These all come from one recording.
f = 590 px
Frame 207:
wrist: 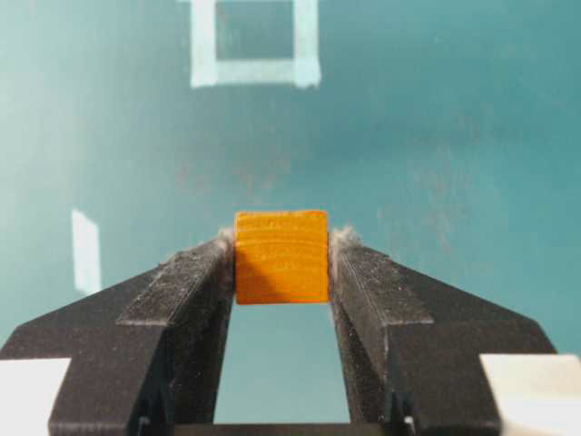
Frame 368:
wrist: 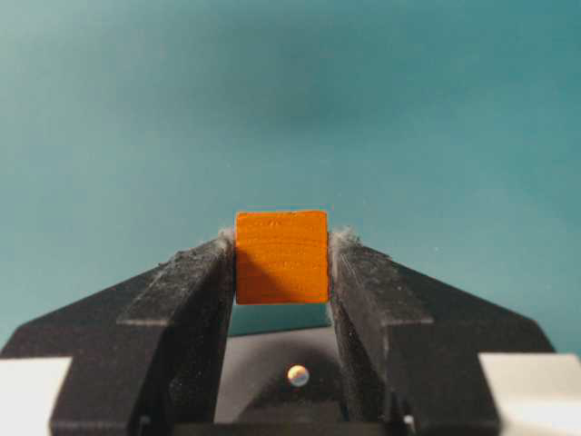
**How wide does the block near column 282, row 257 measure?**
The span of the block near column 282, row 257 from edge to edge is 2.2 cm.

